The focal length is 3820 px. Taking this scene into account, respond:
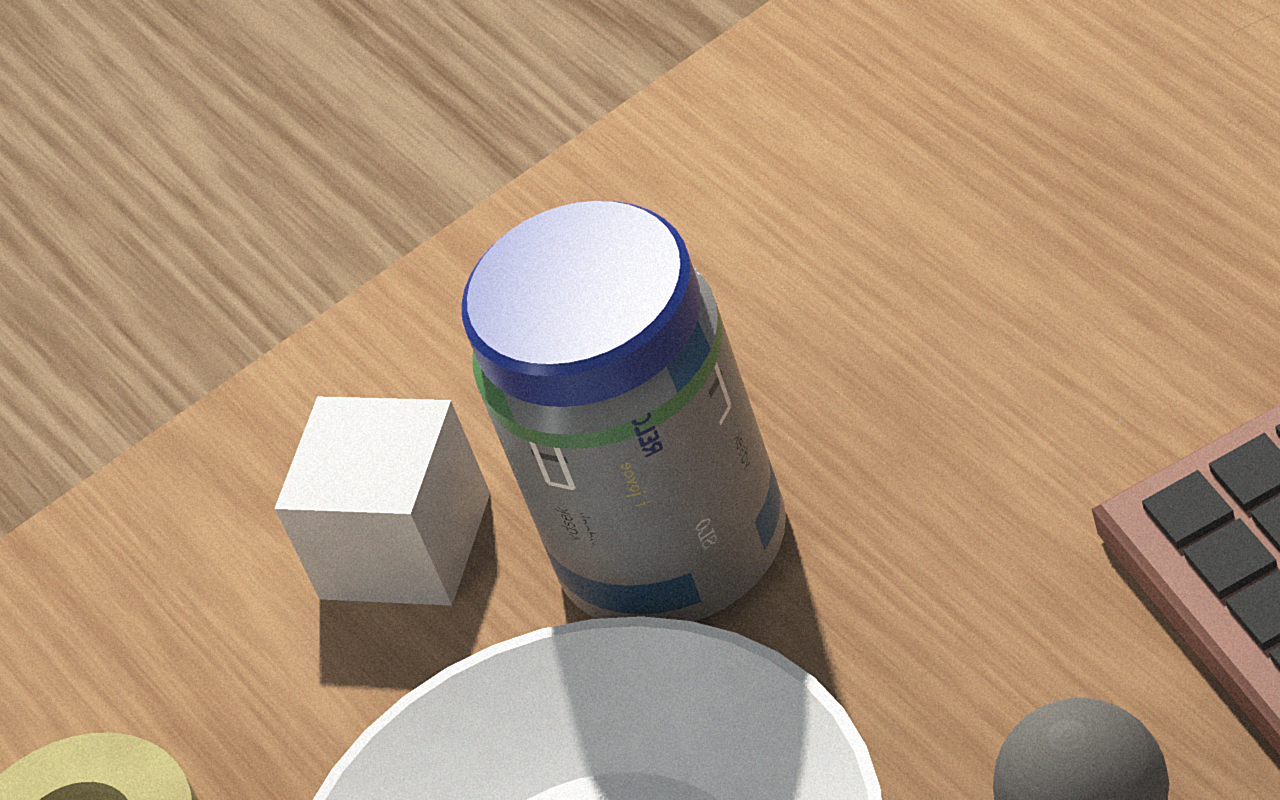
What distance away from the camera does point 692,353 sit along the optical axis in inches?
35.35

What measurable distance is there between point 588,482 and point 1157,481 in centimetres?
14.0

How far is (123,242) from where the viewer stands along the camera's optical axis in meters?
2.39

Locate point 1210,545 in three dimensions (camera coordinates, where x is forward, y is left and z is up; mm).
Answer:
(908, -136, -35)

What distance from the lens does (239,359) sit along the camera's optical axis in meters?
2.29

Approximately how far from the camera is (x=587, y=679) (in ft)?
3.04

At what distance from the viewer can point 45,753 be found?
0.95m

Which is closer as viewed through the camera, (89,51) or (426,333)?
(426,333)

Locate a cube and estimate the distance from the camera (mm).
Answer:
(383,500), 956 mm

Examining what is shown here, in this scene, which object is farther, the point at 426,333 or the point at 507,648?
the point at 426,333

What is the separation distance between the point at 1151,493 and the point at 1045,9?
0.20 meters

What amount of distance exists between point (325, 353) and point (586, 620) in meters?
0.15

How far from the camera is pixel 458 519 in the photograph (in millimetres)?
980

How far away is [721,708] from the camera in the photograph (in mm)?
915

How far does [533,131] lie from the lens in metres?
2.36

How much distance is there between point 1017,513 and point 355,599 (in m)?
0.17

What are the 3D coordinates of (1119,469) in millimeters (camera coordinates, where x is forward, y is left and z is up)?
(953, -120, -17)
